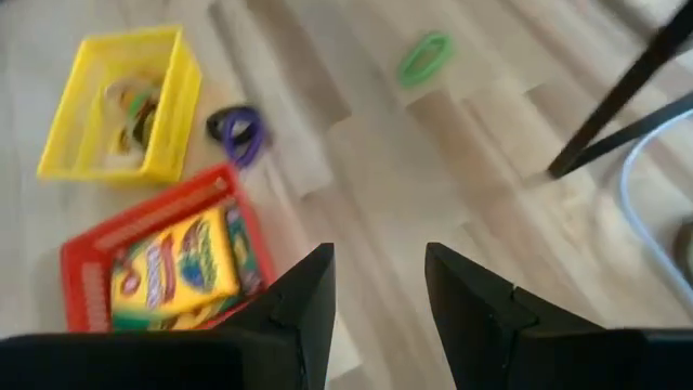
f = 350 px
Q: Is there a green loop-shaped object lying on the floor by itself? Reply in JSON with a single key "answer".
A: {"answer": "yes"}
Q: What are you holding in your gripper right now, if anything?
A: My gripper is open and isn't holding anything.
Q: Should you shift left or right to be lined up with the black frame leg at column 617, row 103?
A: right
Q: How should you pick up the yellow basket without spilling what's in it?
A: Grip it gently by one rim and lift it slowly, keeping it level so the contents stay inside.
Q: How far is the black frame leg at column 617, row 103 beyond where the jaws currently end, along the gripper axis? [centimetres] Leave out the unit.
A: 9.1
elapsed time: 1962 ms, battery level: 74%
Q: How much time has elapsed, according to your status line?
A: The elapsed time is 1962 ms.
